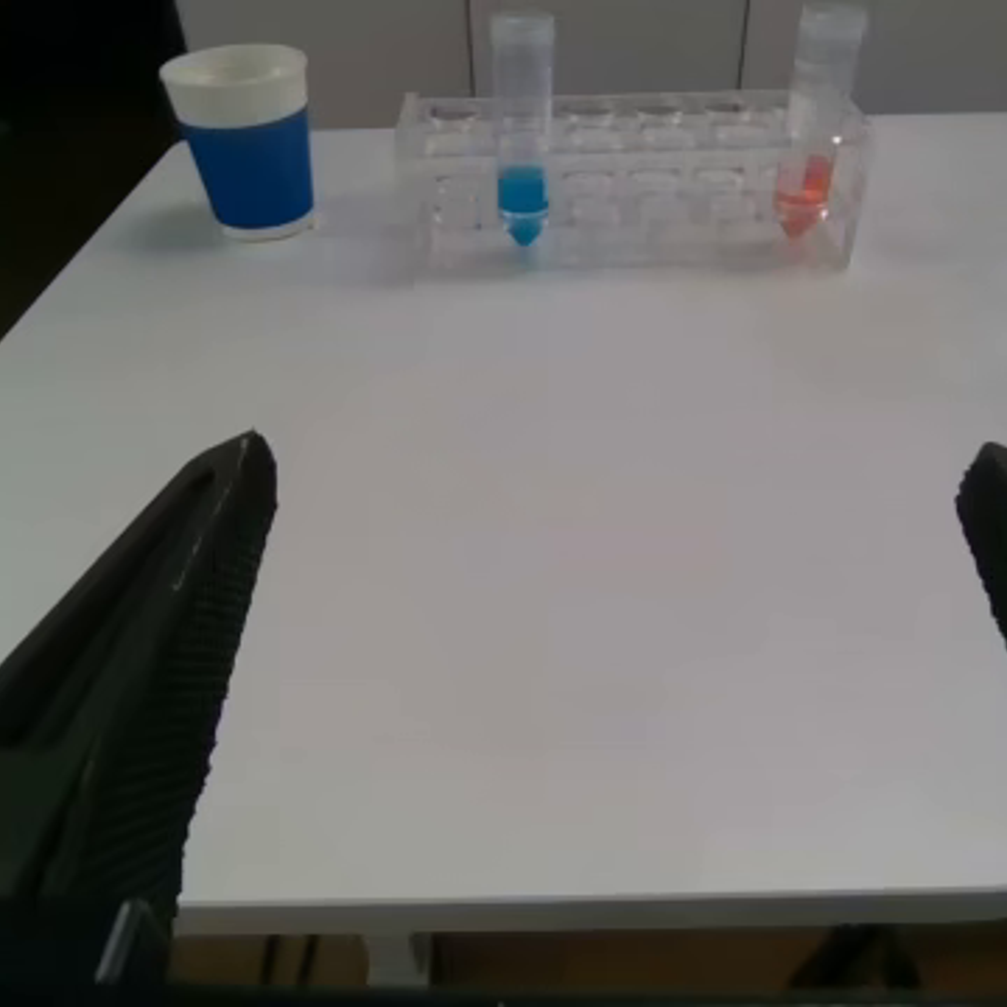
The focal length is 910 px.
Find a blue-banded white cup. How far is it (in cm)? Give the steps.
Pixel: (233, 85)
Edge pixels: (192, 145), (309, 139)
Span in pixels = √((309 - 192)² + (145 - 139)²) = 117 px
True span ≈ 6.3 cm
Distance from the camera = focal length · true span / span in pixels = 910 · 6.3 / 117 = 49.0 cm
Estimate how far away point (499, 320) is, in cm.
45.1
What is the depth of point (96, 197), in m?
2.540
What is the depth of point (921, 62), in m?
1.138
